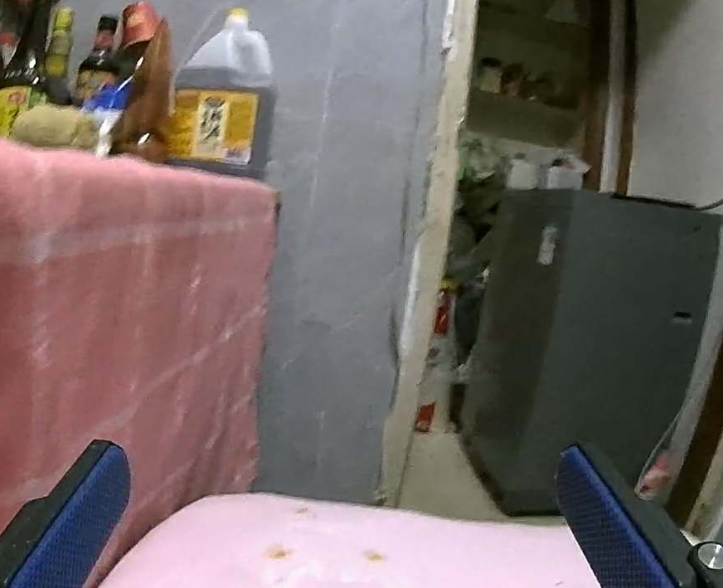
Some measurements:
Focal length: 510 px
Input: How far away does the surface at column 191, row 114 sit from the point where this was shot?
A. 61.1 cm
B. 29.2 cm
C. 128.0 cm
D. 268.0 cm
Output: A.
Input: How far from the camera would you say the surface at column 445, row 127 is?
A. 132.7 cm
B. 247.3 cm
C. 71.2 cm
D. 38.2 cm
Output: C.
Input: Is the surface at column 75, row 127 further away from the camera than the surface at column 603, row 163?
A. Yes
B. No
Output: B.
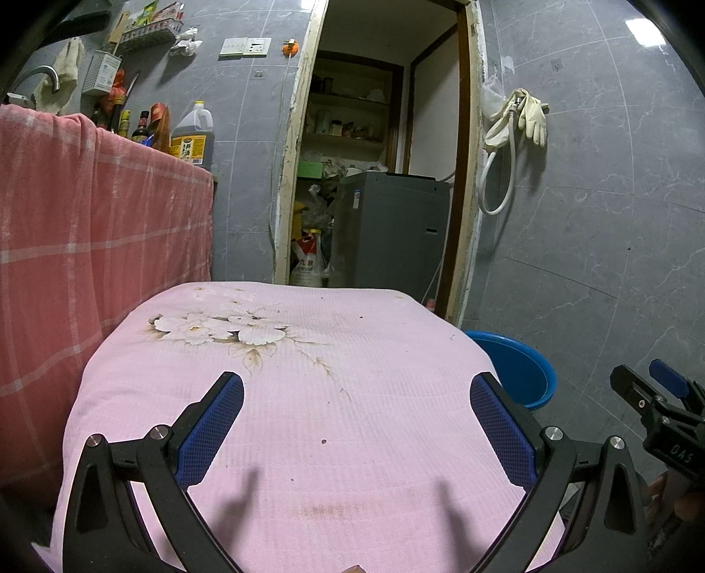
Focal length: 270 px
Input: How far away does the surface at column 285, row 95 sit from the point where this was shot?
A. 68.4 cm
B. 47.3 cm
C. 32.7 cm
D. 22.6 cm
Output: A.
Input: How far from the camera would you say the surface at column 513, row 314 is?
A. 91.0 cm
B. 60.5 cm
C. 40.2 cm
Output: A.
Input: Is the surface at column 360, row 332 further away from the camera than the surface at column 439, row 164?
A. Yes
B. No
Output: B.
